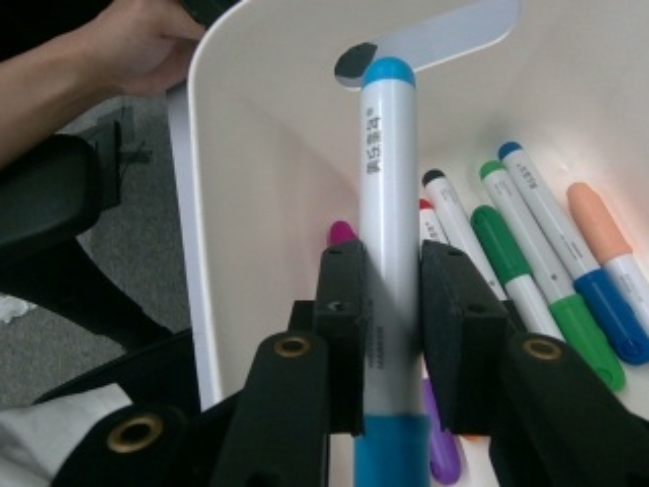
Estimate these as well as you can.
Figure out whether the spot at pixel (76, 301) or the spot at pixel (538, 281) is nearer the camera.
spot at pixel (538, 281)
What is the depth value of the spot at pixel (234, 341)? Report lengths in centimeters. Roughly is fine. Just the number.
12
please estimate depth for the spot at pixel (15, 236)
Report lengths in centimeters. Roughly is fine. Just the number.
30
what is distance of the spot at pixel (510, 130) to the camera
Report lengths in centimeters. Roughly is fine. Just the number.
24
